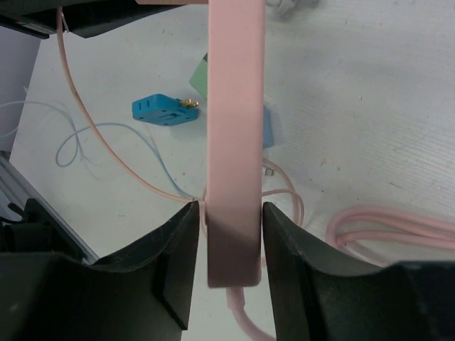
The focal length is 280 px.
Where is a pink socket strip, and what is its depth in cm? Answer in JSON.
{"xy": [236, 20], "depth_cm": 12.7}
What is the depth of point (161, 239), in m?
0.092
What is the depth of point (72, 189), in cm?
48.3
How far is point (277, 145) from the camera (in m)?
0.288
